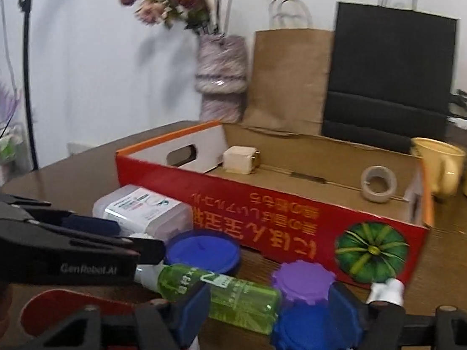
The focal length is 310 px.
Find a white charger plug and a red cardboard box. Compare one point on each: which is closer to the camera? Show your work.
White charger plug: pixel (242, 159), depth: about 47.3 cm
Red cardboard box: pixel (269, 214), depth: about 26.7 cm
Comparison: 26.7 < 47.3
Answer: red cardboard box
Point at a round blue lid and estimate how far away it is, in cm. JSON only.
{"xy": [204, 249], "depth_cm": 27.0}
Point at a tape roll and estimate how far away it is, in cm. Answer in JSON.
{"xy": [379, 183], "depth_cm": 42.8}
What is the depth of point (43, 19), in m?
1.01
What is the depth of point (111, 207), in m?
0.27
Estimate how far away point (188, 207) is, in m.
0.30
